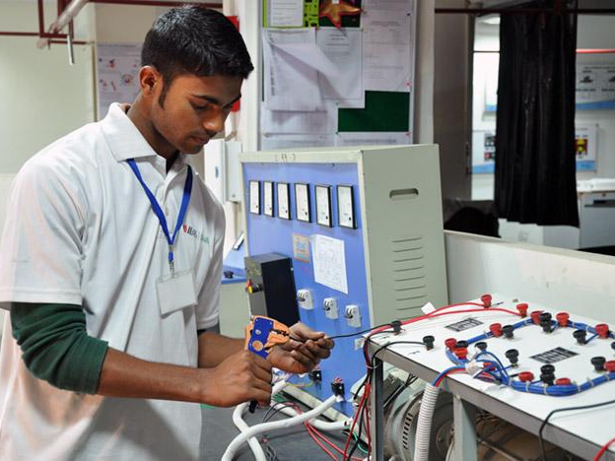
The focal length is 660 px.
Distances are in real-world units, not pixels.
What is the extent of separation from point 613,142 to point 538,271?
14.3ft

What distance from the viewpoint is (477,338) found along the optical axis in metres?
1.45

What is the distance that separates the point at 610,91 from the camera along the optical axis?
5.62 meters

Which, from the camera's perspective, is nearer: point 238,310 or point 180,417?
point 180,417

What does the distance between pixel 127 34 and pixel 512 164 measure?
3.34 metres

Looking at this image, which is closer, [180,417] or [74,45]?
[180,417]

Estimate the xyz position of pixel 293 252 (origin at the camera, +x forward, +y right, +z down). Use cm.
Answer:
(257, -6, 9)

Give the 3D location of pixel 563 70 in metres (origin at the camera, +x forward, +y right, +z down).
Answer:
(4.09, 1.58, -0.99)

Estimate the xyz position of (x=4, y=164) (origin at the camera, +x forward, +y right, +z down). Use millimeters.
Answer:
(6997, -3210, -705)

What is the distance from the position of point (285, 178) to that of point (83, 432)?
1567mm

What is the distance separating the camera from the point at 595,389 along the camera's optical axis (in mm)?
1160

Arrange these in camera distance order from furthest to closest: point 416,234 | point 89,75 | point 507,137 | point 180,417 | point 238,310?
point 89,75 > point 507,137 > point 238,310 > point 416,234 > point 180,417

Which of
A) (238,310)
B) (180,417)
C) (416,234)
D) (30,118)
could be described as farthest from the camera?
(30,118)

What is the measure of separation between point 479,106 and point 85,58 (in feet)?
12.0

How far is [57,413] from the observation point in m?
1.09

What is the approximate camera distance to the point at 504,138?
4299 mm

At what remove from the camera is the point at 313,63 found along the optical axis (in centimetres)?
289

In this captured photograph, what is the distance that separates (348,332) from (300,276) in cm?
35

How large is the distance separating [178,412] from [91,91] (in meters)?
5.29

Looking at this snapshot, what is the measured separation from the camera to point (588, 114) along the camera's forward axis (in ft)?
18.5

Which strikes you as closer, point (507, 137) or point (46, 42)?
point (507, 137)

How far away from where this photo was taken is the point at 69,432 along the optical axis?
108 cm

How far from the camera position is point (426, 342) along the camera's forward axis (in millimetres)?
1432
